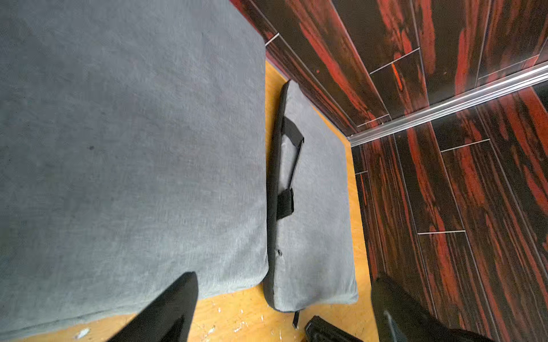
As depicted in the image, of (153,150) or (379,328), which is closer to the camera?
(379,328)

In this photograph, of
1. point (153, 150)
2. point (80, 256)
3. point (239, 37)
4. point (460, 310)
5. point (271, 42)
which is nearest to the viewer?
point (80, 256)

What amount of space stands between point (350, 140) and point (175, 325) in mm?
807

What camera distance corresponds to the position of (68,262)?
115mm

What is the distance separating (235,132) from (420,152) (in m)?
0.65

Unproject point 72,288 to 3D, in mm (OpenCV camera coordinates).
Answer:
(-122, 66, 114)

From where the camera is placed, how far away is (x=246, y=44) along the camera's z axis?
0.30m

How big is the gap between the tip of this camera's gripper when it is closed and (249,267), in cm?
13.6

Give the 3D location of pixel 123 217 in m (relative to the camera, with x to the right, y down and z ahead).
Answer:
(-0.111, 0.031, 0.138)

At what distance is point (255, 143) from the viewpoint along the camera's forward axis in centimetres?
26.6

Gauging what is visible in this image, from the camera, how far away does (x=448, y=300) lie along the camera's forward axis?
506 mm

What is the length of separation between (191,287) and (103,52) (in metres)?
0.17

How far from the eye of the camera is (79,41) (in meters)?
0.14

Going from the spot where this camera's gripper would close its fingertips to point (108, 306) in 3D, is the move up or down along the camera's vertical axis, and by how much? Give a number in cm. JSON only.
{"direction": "down", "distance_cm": 3.3}

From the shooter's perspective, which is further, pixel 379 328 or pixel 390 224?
pixel 390 224

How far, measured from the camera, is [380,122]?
2.315 feet

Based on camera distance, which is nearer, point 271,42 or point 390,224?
point 271,42

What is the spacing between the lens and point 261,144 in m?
0.28

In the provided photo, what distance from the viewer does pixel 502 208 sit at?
1.586ft

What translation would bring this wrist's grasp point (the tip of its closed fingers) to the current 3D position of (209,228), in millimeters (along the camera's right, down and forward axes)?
(-66, 2, 91)

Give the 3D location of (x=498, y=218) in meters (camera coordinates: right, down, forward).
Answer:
(0.562, 0.114, 0.484)

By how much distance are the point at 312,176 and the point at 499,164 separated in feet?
1.75

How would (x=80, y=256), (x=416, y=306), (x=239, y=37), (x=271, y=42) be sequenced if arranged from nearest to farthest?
1. (x=416, y=306)
2. (x=80, y=256)
3. (x=239, y=37)
4. (x=271, y=42)

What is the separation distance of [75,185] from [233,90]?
18.6cm

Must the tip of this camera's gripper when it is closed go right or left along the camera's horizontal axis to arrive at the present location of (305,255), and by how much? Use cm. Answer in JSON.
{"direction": "right", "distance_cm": 4.6}

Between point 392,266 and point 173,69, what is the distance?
2.408 ft

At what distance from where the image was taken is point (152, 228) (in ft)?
0.49
